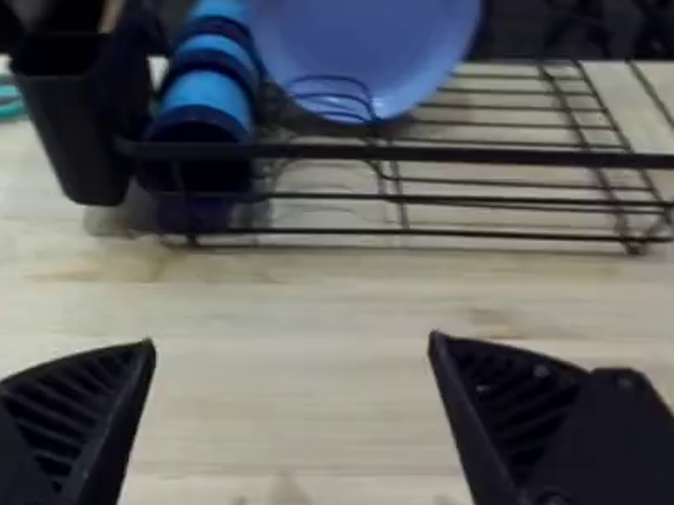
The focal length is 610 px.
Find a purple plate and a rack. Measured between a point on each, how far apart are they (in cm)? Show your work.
Purple plate: pixel (360, 56), depth: about 49.9 cm
Rack: pixel (515, 161), depth: about 35.7 cm
Gap in the image plane: about 13.7 cm
Depth gap = 49.9 - 35.7 = 14.2 cm
Distance = sqrt(gap in the image plane^2 + depth gap^2) = sqrt(13.7^2 + 14.2^2) = 19.7 cm
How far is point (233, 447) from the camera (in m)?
0.333
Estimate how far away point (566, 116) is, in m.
0.561
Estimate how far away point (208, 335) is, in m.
0.384
